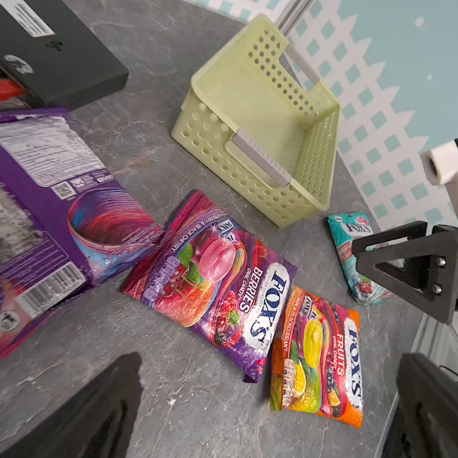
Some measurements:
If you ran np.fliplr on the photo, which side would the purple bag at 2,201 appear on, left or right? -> right
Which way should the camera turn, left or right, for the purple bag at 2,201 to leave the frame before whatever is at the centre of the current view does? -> right
